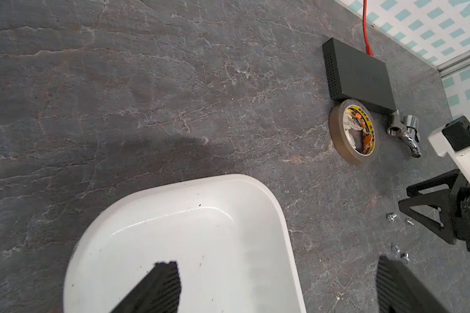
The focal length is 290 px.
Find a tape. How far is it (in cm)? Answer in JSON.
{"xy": [351, 119], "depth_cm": 46.8}
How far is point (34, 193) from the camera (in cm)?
20.9
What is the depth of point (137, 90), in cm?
28.0
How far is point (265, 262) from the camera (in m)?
0.259
